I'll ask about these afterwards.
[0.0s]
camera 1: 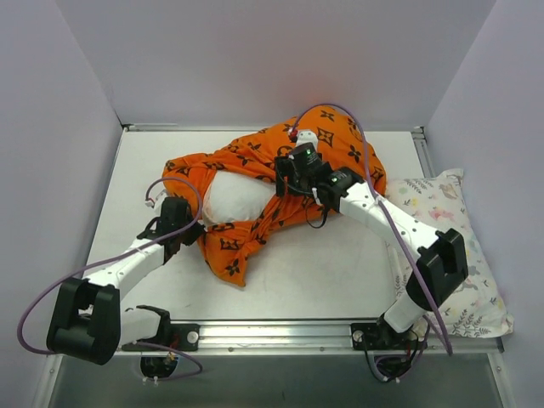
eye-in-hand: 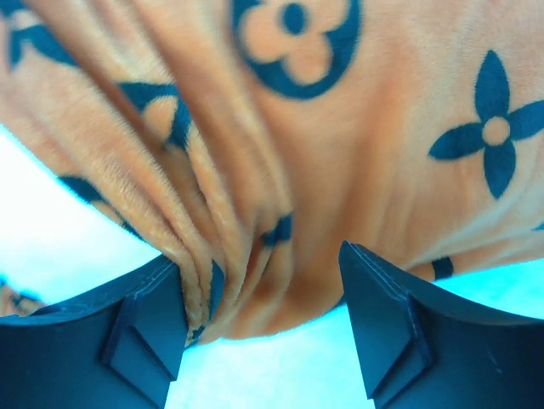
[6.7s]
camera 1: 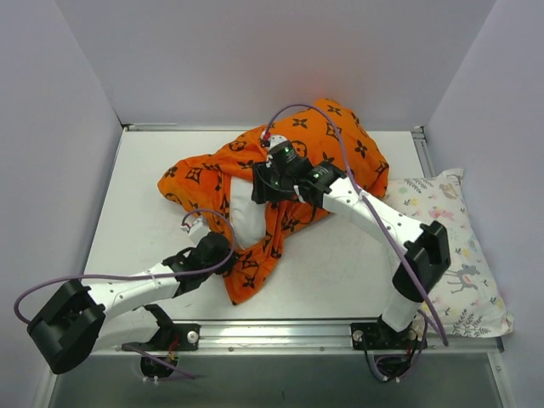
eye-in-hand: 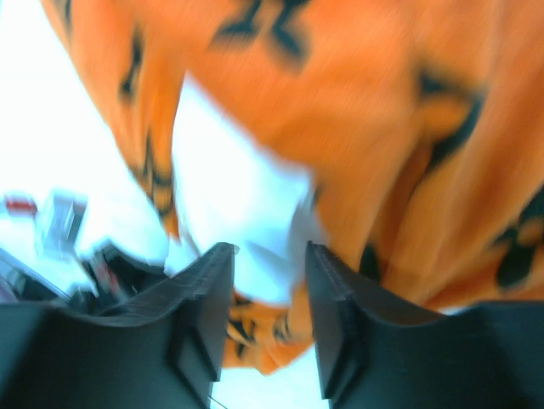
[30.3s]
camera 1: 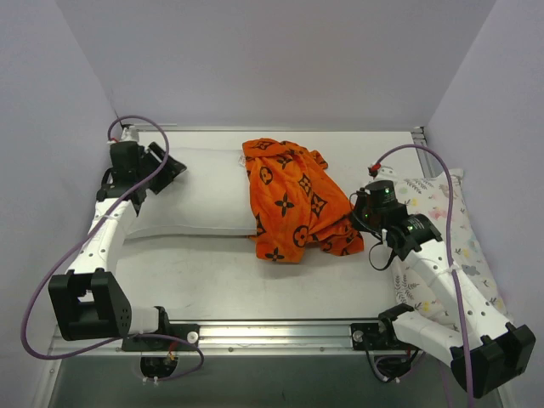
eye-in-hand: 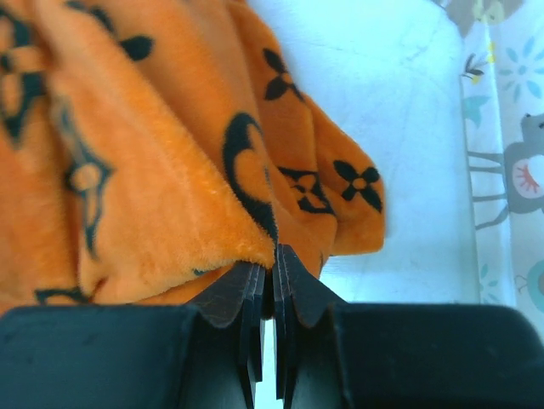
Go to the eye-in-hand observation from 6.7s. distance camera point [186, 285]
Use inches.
4
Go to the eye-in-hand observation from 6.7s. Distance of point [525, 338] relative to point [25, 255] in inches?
24
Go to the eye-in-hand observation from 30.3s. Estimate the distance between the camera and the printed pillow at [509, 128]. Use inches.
9
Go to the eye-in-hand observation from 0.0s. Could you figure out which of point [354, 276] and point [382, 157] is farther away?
point [382, 157]
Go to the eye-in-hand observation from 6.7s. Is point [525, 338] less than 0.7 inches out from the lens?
no
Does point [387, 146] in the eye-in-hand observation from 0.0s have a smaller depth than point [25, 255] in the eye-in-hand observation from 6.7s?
yes
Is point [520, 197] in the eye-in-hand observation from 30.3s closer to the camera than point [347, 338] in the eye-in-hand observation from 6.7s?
no
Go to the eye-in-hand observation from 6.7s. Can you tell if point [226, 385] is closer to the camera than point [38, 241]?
no
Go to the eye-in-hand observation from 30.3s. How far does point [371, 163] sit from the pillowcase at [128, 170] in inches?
8
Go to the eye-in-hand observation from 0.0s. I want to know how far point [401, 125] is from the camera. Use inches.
6
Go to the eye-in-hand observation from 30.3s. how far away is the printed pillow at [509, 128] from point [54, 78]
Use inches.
12
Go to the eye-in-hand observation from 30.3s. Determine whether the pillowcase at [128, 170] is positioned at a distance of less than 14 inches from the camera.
yes
